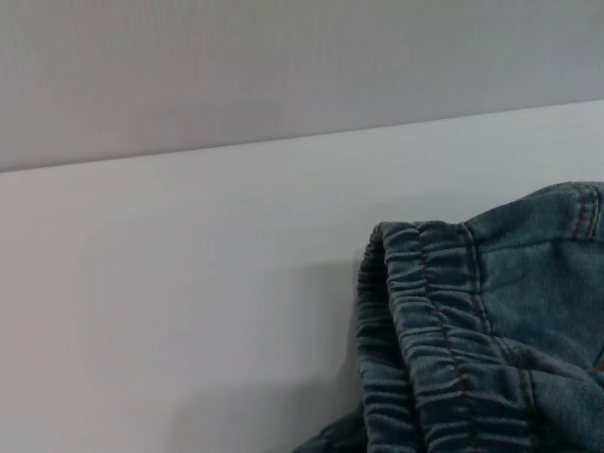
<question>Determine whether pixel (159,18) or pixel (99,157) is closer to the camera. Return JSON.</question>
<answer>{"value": "pixel (159,18)"}</answer>
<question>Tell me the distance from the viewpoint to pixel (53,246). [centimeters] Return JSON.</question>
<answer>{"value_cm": 31.3}</answer>
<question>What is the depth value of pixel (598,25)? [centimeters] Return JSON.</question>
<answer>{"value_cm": 36.5}</answer>
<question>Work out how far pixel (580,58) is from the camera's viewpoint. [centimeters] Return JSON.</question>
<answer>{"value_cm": 38.2}</answer>
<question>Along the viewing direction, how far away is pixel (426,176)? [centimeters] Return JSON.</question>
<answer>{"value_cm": 36.1}</answer>
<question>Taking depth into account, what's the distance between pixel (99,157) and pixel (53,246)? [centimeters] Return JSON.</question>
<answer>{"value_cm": 7.4}</answer>
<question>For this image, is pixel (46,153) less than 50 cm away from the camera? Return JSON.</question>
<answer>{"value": true}</answer>
